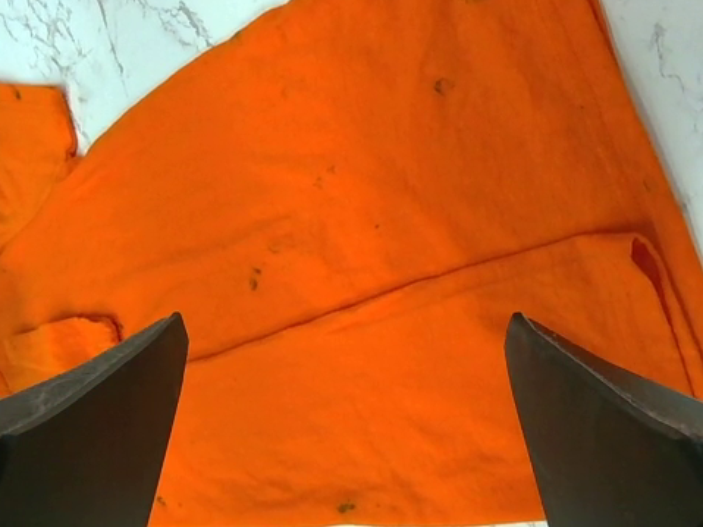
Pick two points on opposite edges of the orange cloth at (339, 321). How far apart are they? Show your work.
Physical size ≈ 30.1 cm
Edges: (233, 38), (416, 524)
Apparent size = √((416 - 233)² + (524 - 38)²) = 519 px
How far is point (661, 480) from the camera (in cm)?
7.6
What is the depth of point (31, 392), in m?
0.096
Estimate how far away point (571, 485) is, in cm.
10.7
